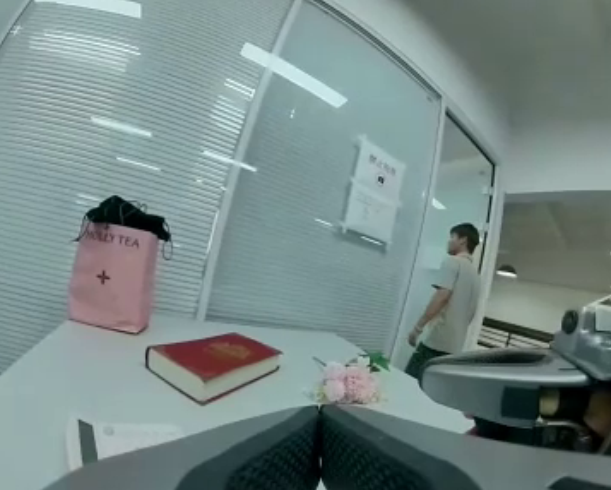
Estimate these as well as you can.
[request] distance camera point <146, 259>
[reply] 64.4 centimeters
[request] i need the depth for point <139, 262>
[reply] 62.9 centimeters
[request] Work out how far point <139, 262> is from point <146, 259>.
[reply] 2.1 centimeters
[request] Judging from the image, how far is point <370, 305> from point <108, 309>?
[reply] 119.7 centimeters
